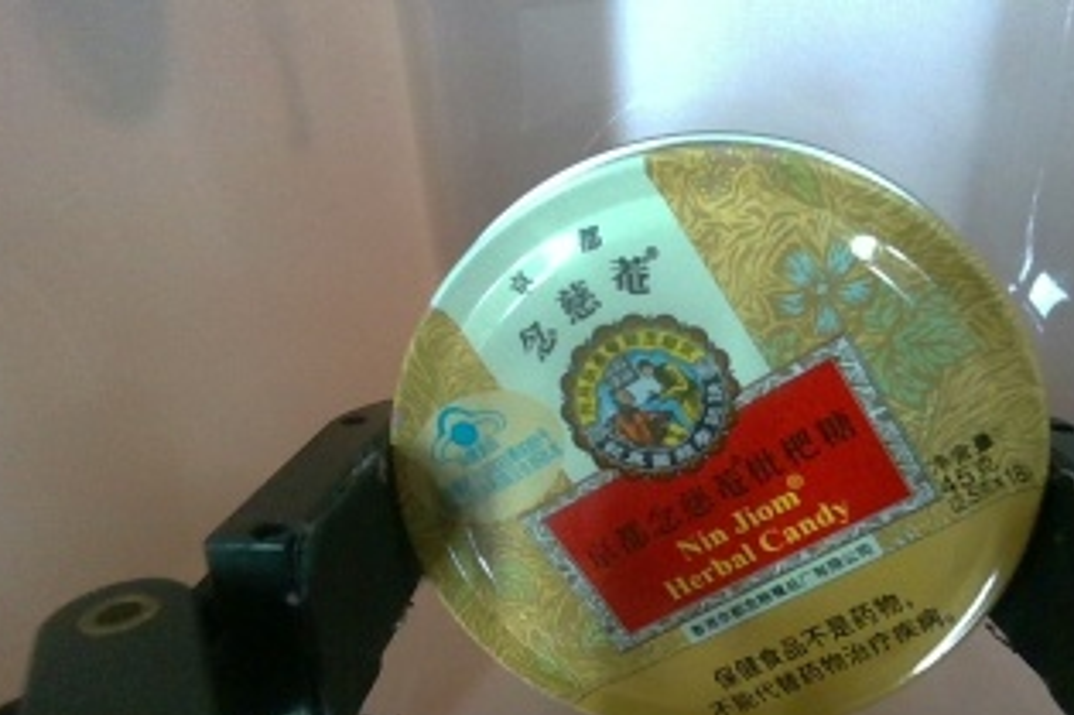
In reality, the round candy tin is 67mm wide.
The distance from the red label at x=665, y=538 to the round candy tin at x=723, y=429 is 14mm.
